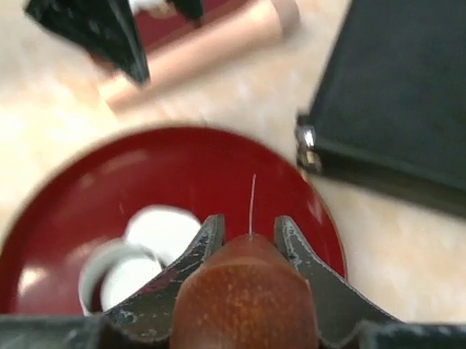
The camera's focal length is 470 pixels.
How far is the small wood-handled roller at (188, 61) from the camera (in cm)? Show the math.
True span ≈ 23.1 cm
Endpoints: (110, 106), (295, 2)
Span in the image = √((295 - 110)² + (106 - 2)²) = 212 px
Depth = focal length × true span / span in the image = 470 × 23.1 / 212 = 51.2 cm
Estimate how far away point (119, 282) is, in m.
0.41
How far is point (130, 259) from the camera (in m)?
0.42
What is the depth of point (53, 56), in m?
0.54
